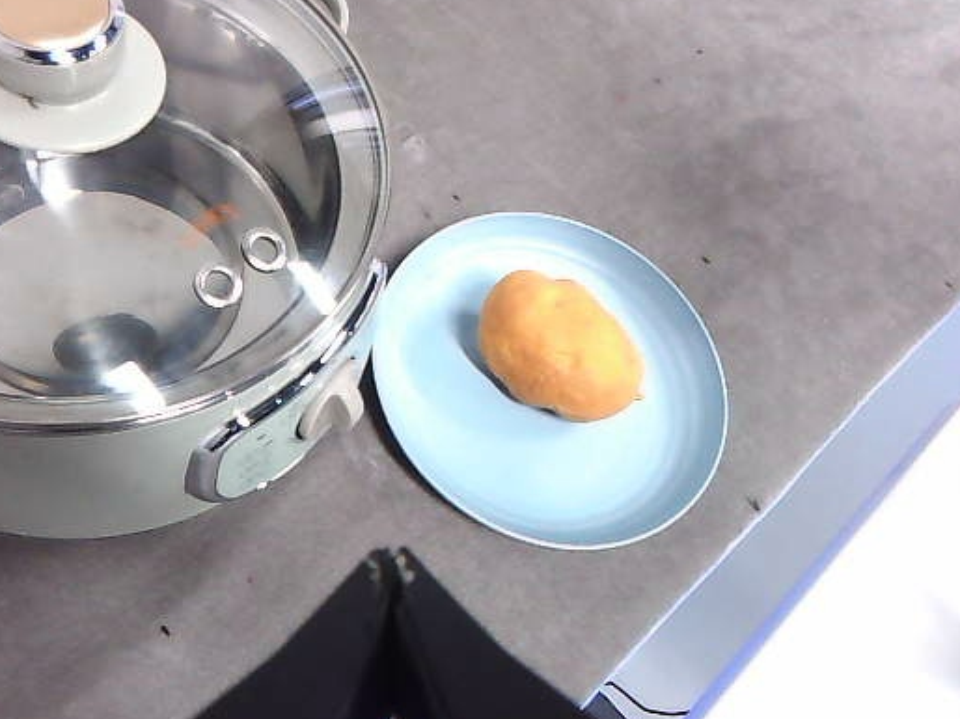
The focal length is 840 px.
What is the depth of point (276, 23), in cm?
37.7
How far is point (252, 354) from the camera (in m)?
0.30
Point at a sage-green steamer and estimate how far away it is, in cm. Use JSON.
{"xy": [60, 488], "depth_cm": 30.8}
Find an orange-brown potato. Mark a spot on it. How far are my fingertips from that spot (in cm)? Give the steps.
Where the fingertips would meet: at (389, 576), depth: about 13.3 cm
Orange-brown potato: at (560, 343), depth: about 42.4 cm
Ahead = object depth - fingertip depth = 42.4 - 13.3 = 29.1 cm
Right of the fingertips: about 8.5 cm
Down from the fingertips: about -5.8 cm
Distance = sqrt(ahead^2 + right^2 + down^2) = sqrt(29.1^2 + 8.5^2 + (-5.8)^2) = 30.9 cm
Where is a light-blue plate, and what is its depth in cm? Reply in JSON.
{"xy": [563, 479], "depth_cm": 44.1}
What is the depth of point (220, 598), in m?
0.39
